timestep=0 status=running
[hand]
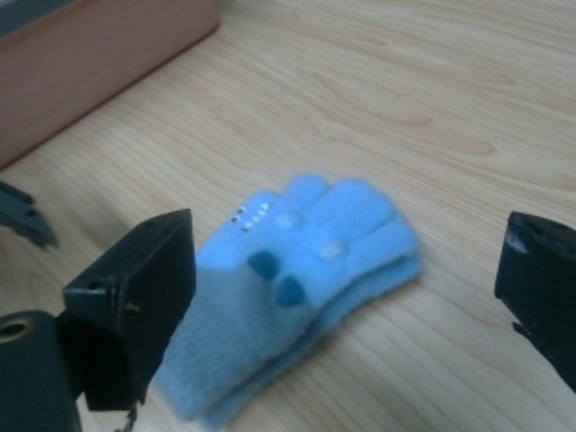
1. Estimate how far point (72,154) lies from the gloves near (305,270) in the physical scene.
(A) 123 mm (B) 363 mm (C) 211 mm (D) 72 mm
(C)
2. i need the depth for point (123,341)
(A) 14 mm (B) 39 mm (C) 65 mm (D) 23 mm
(C)
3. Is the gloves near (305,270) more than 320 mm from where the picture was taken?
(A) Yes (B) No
(B)
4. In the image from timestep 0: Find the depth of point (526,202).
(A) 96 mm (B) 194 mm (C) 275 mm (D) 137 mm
(B)
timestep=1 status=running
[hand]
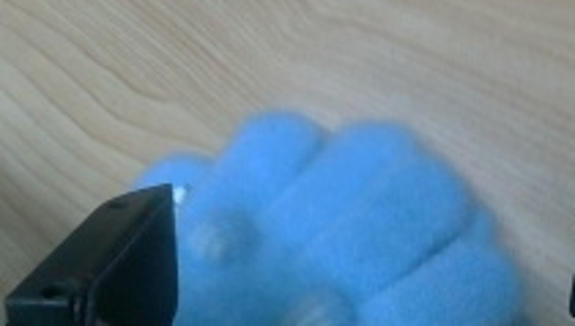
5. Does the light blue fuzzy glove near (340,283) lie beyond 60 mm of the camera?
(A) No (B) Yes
(B)
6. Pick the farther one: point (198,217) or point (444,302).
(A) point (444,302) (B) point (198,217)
(B)
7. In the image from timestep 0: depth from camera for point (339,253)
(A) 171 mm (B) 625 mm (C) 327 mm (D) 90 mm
(A)
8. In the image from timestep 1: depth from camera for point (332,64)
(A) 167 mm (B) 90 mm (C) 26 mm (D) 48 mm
(A)
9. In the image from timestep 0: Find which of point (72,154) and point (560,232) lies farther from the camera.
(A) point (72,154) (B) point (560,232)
(A)
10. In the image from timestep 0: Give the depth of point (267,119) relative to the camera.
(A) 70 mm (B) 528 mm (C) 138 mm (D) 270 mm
(D)
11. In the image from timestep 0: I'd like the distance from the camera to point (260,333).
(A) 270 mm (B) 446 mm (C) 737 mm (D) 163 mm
(D)
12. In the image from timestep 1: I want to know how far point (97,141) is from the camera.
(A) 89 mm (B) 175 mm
(B)
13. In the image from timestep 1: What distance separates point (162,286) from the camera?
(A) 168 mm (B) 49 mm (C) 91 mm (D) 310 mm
(C)
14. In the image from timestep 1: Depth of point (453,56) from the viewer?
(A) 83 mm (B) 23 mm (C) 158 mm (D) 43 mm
(C)
